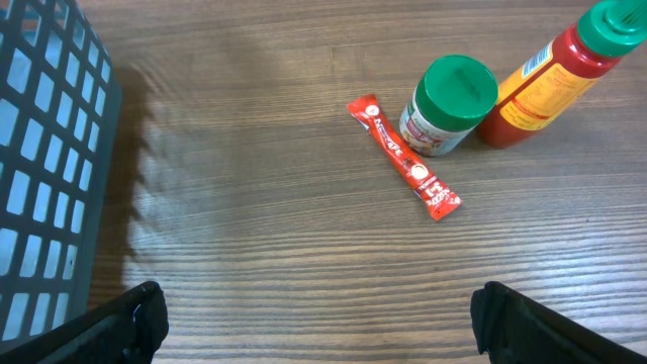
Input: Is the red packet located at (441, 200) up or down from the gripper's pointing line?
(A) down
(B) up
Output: (A)
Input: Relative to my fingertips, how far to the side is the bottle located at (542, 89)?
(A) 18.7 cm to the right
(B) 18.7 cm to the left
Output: (A)
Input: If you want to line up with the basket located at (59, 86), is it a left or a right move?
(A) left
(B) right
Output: (A)
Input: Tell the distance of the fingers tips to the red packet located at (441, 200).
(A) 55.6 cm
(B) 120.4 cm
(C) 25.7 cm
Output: (C)
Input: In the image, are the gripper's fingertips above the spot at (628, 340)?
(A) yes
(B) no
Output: (A)
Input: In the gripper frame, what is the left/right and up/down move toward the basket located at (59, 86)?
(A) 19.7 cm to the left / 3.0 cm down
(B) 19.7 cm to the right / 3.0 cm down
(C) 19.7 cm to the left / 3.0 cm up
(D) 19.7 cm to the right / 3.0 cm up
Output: (C)
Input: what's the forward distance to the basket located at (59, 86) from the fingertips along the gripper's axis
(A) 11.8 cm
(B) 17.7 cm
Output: (B)
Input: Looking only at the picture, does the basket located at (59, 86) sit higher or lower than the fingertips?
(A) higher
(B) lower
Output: (A)
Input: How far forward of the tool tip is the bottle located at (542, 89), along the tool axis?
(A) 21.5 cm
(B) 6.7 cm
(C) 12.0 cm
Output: (A)
